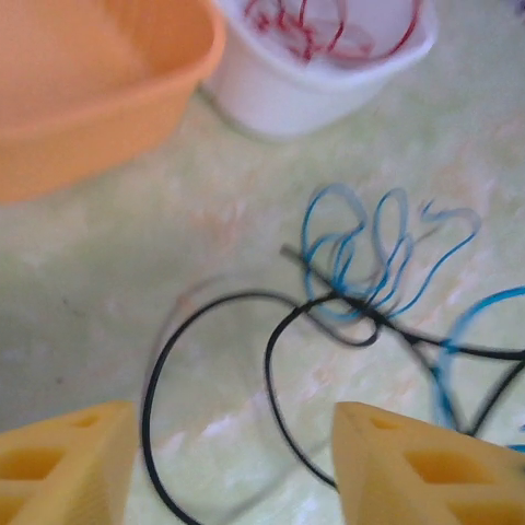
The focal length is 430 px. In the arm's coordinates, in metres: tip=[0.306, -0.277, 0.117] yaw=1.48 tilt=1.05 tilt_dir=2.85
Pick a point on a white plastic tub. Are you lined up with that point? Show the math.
White plastic tub: pixel (280, 98)
Spot straight below the gripper: (152, 442)
Offset right in the image ≈ 0.044 m
Offset up in the image ≈ 0.174 m
Image right, in the arm's axes = (cos(yaw), sin(yaw)) = (cos(1.48), sin(1.48)) = (0.091, 0.996)
Image up, in the arm's axes = (-sin(yaw), cos(yaw)) = (-0.996, 0.091)
Move = offset right · image right + offset up · image up = 0.044 · (0.091, 0.996) + 0.174 · (-0.996, 0.091) = (-0.169, 0.060) m
Target = tip + move = (0.306, -0.277) + (-0.169, 0.060) = (0.137, -0.217) m
Distance to move = √((-0.169)² + 0.060²) = 0.179 m
Lined up (within 0.02 m)? 0.179 ≥ 0.02, so no
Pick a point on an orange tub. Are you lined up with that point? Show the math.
Orange tub: pixel (11, 98)
Spot straight below the gripper: (152, 442)
Offset right in the image ≈ -0.093 m
Offset up in the image ≈ 0.159 m
Image right, in the arm's axes = (cos(yaw), sin(yaw)) = (cos(1.48), sin(1.48)) = (0.091, 0.996)
Image up, in the arm's axes = (-sin(yaw), cos(yaw)) = (-0.996, 0.091)
Move = offset right · image right + offset up · image up = -0.093 · (0.091, 0.996) + 0.159 · (-0.996, 0.091) = (-0.167, -0.078) m
Target = tip + move = (0.306, -0.277) + (-0.167, -0.078) = (0.139, -0.355) m
Distance to move = √((-0.167)² + (-0.078)²) = 0.184 m
Lined up (within 0.02 m)? 0.184 ≥ 0.02, so no
